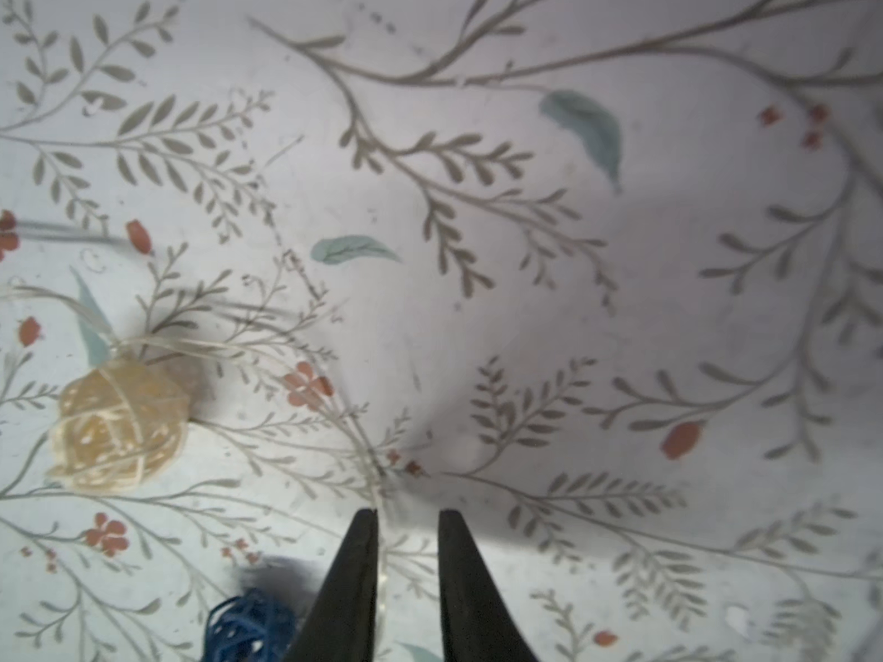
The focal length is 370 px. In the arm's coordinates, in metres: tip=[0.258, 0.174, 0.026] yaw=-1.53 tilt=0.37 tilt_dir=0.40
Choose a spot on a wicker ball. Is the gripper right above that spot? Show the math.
Wicker ball: at (117, 435)
Spot straight below the gripper: (417, 497)
Error right in the picture: about -0.075 m
Error up in the picture: about 0.022 m
Picture right, in the arm's axes = (cos(yaw), sin(yaw)) = (cos(-1.53), sin(-1.53)) = (0.041, -0.999)
Picture up, in the arm's axes = (-sin(yaw), cos(yaw)) = (0.999, 0.041)
Move = error right * picture right + error up * picture up = -0.075 * (0.041, -0.999) + 0.022 * (0.999, 0.041) = (0.019, 0.076) m
Goal = tip + move = (0.258, 0.174) + (0.019, 0.076) = (0.277, 0.250) m
Distance to move = sqrt(0.019^2 + 0.076^2) = 0.078 m
Lined up (within 0.02 m)? 0.078 >= 0.02, so no
